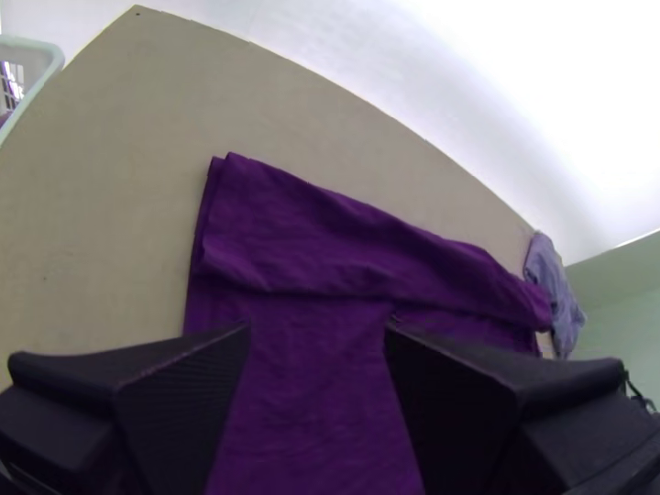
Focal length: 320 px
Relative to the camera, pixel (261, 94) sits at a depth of thirty-eight centimetres.
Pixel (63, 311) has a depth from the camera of nineteen centimetres.
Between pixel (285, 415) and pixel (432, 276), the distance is twenty-five centimetres.
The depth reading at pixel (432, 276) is forty centimetres.
